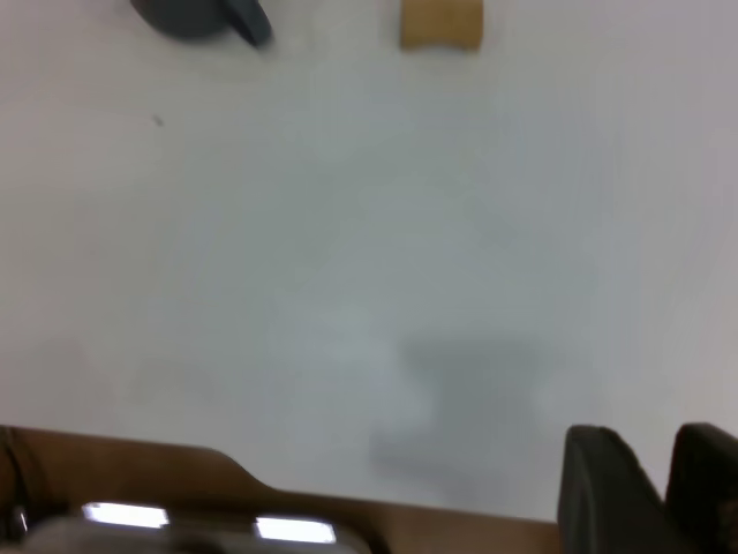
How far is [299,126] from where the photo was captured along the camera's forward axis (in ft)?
1.778

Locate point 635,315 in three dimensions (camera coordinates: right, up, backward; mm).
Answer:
(205, -24, -530)

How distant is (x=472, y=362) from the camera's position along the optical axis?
0.528 metres

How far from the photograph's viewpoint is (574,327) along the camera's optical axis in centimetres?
53.0

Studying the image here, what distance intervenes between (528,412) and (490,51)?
277mm

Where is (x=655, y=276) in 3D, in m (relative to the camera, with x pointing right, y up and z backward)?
(0.220, 0.005, -0.532)

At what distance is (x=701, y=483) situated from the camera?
115mm

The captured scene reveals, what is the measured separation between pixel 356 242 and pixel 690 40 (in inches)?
11.76

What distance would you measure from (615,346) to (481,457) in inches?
5.12

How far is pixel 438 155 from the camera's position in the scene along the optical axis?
0.540m

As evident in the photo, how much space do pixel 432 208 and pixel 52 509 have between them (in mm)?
364

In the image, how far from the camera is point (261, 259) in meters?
0.536

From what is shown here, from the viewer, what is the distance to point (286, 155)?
541 millimetres

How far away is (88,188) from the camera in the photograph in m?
0.540

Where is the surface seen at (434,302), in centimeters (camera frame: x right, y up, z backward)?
(5.4, -1.5, -53.2)

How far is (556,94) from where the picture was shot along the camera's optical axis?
54.1 cm

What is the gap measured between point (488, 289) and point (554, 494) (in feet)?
0.519

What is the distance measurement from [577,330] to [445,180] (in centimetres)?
15.1
